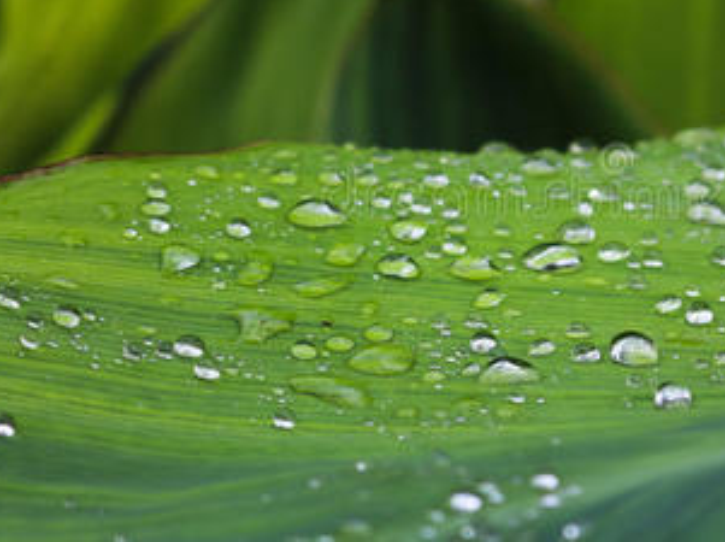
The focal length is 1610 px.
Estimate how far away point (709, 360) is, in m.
0.190
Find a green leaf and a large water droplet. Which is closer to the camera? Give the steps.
Green leaf: pixel (468, 63), depth ≈ 30.0 cm
Large water droplet: pixel (384, 360), depth ≈ 18.6 cm
Depths: 18.6 < 30.0
Closer to the camera: large water droplet
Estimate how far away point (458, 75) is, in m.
0.302
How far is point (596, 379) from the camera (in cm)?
18.5
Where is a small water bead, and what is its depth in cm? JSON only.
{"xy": [331, 391], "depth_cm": 18.2}
